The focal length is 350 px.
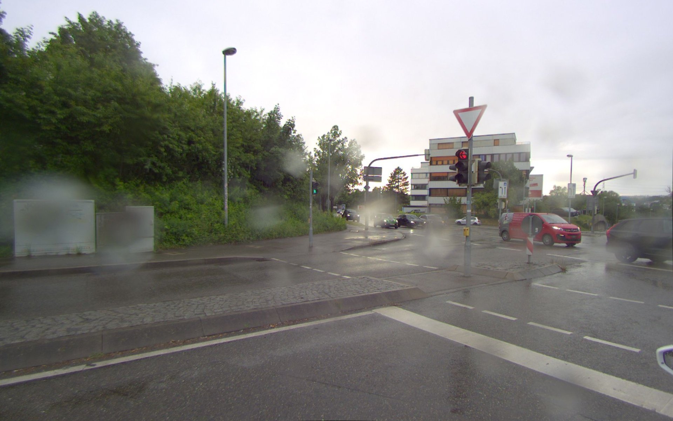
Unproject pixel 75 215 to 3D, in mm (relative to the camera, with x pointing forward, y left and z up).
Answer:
(10234, 7811, -58)

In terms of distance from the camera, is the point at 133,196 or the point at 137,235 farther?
the point at 133,196

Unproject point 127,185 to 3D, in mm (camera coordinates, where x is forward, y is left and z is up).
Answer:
(13916, 8531, 1079)

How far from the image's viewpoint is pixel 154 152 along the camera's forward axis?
564 inches

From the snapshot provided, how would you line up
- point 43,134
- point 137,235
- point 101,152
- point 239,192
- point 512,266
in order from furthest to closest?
point 239,192 > point 101,152 > point 43,134 > point 137,235 > point 512,266

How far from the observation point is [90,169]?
13.6m

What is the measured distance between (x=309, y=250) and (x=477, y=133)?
7.40 m

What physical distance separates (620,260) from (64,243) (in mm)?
17977

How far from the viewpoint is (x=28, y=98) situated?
463 inches

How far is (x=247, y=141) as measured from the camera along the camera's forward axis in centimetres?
2130

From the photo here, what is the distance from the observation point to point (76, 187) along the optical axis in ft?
42.1

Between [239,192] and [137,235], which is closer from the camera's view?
[137,235]

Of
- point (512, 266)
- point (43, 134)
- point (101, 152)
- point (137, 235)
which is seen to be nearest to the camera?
point (512, 266)

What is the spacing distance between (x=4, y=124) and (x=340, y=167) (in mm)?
38301

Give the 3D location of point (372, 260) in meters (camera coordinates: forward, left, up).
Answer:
(10.77, -1.05, -1.43)

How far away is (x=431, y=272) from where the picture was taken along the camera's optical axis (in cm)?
873

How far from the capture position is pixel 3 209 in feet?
32.2

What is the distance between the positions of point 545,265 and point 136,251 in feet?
41.3

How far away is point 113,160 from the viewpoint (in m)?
13.8

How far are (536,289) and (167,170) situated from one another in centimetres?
1434

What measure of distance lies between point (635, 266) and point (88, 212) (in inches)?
659

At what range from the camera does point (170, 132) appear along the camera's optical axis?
49.3ft

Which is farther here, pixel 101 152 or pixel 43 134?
pixel 101 152
